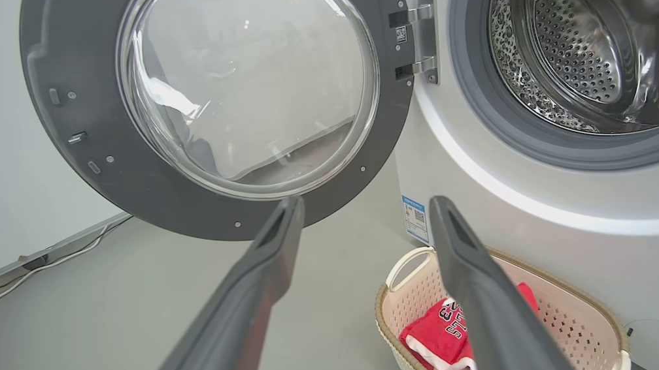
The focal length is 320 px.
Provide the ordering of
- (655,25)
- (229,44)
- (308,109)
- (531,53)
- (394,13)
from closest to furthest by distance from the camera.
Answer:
1. (229,44)
2. (308,109)
3. (394,13)
4. (655,25)
5. (531,53)

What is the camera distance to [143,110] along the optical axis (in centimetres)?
32.5

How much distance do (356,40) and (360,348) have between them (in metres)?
0.481

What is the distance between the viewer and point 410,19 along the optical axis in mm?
417

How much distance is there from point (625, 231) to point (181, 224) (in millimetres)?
523

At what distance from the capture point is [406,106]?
0.464m

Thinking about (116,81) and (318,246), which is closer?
(116,81)

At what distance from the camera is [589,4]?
0.510 meters

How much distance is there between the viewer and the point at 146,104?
0.322 meters

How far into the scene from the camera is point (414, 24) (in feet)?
1.385

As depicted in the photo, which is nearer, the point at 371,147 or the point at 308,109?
the point at 308,109

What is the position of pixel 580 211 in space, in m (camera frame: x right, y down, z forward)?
(0.313, 0.033, 0.376)

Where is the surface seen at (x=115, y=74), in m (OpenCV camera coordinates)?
(-0.213, -0.111, 0.327)

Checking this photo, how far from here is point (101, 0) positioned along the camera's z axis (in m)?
0.299

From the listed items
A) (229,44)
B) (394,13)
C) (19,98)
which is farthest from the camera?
(19,98)

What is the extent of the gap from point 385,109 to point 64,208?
0.842 meters

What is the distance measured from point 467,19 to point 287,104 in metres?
0.258

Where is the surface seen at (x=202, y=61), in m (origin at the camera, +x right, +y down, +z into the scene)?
(-0.124, -0.121, 0.317)

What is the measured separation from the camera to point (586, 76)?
56.8 cm

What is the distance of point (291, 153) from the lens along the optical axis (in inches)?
14.35

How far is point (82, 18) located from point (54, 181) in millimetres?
666

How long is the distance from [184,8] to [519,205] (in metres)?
0.463

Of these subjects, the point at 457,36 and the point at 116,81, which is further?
the point at 457,36
